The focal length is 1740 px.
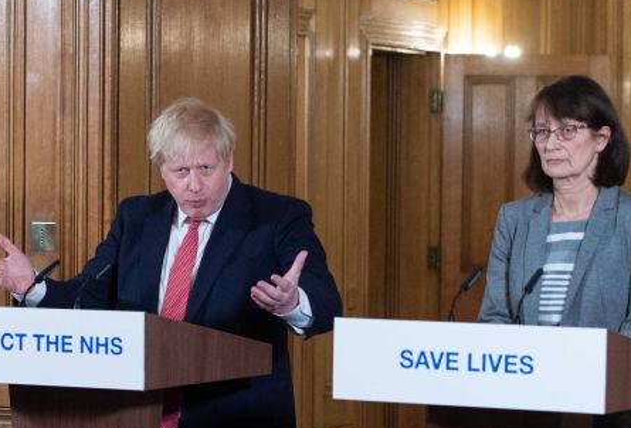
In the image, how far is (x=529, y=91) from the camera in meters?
9.74

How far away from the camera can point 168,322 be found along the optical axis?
3.32 meters

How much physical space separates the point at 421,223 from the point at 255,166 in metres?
4.75

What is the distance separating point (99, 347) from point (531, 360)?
87 centimetres

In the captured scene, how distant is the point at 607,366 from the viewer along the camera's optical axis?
280 centimetres

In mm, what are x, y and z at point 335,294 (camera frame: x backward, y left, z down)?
(-3749, -43, 172)

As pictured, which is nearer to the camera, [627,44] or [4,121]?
[4,121]

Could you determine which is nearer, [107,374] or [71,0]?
[107,374]

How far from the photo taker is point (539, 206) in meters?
3.85

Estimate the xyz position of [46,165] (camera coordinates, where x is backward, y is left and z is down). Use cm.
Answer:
(-522, 81, -15)

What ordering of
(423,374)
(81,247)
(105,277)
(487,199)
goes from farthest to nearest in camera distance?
(487,199), (81,247), (105,277), (423,374)

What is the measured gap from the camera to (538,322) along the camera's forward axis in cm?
375

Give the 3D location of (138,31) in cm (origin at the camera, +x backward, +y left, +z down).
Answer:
(-524, 53, -55)

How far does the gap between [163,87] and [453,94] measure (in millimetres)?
4671

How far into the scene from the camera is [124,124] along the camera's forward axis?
5.19m

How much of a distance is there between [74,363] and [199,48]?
7.51 feet

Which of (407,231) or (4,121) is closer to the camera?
(4,121)

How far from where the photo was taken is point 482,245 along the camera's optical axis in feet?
32.2

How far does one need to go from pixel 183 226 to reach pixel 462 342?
1239 millimetres

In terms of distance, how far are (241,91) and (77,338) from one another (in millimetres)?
2381

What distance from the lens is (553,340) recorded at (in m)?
2.83

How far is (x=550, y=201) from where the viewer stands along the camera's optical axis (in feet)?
12.6

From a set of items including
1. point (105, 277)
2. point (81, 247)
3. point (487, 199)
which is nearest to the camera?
point (105, 277)
